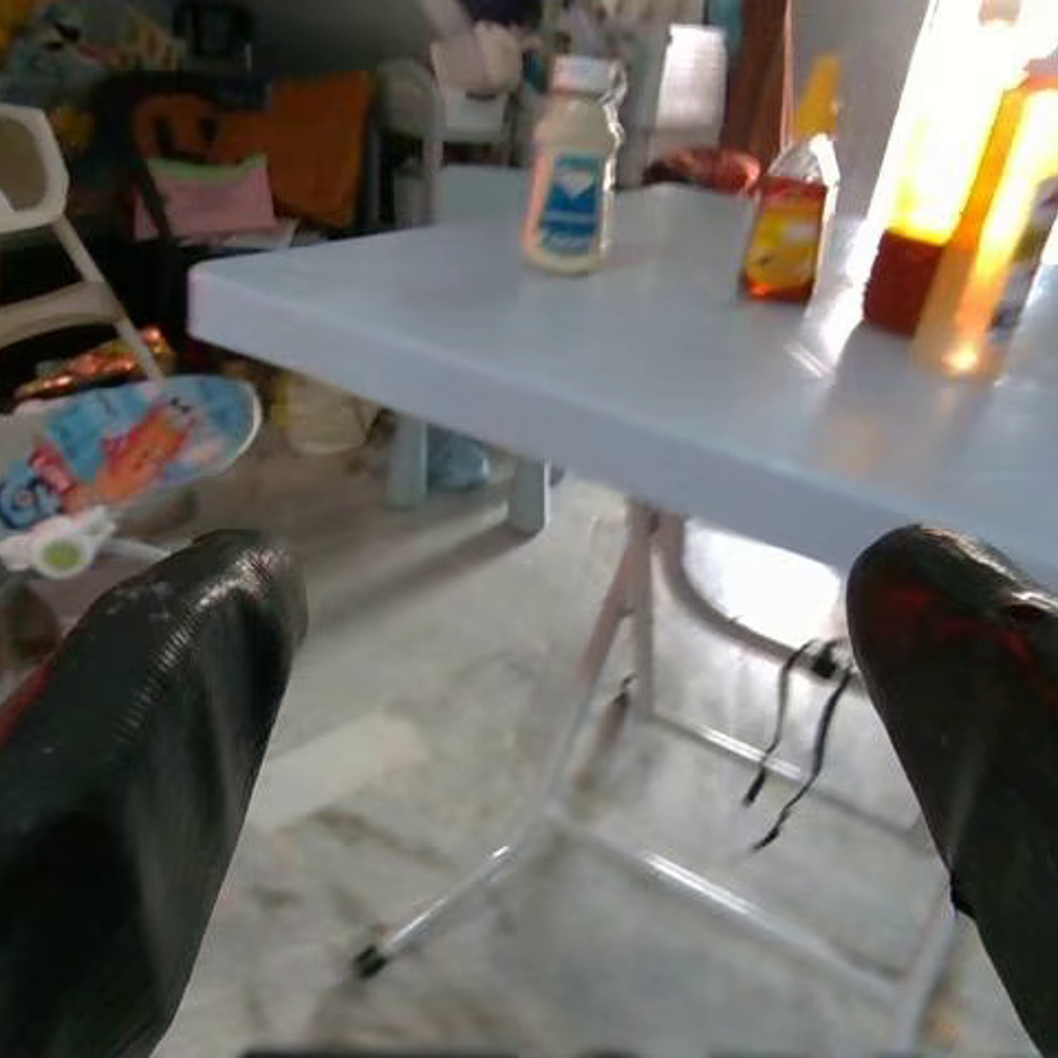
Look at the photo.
Where, right or left, would the juice bottle at (799, 181) be in a top-bottom flipped copy of the picture?
right

Suppose an object were set at the exact midpoint of the white bottle at (578, 131) and the juice bottle at (799, 181). Would it show up right of the white bottle at (578, 131) in the image?
yes

